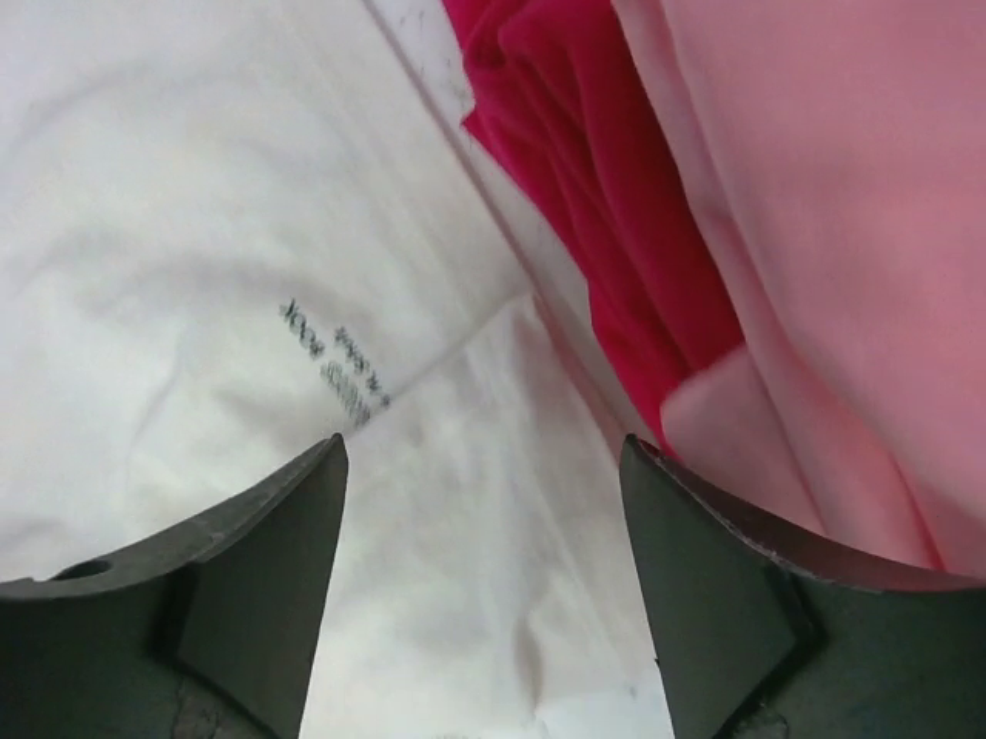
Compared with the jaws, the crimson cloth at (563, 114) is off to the right.
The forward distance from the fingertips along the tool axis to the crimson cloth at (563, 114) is 0.037 m.
